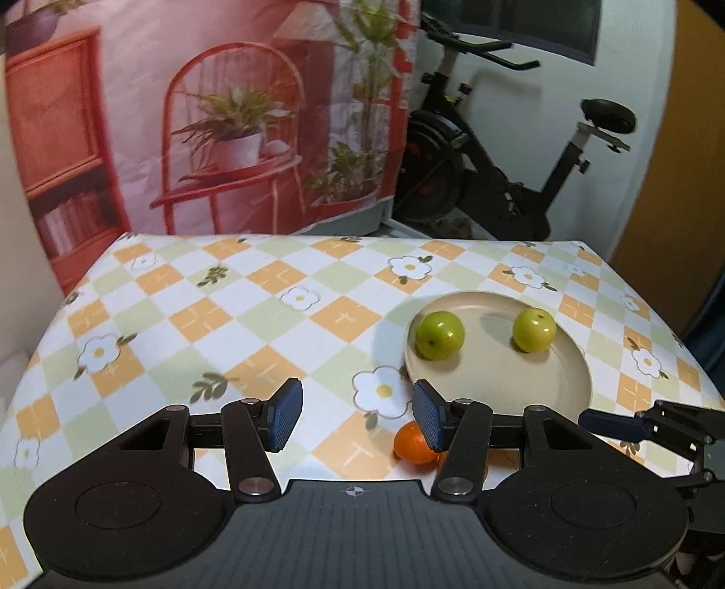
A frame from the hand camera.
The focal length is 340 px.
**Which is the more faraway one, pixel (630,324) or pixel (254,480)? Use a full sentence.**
Checking pixel (630,324) against pixel (254,480), the farther from the camera turns out to be pixel (630,324).

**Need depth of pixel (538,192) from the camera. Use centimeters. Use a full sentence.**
Pixel (538,192) has a depth from the camera of 104.6 cm.

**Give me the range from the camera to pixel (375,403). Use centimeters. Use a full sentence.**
The estimated depth of pixel (375,403) from the camera is 27.9 cm.

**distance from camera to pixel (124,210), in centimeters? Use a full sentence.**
As far as I can tell, pixel (124,210) is 59.6 cm from the camera.

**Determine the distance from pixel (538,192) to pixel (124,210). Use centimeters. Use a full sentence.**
A string stretched from pixel (538,192) to pixel (124,210) would measure 126.6 cm.

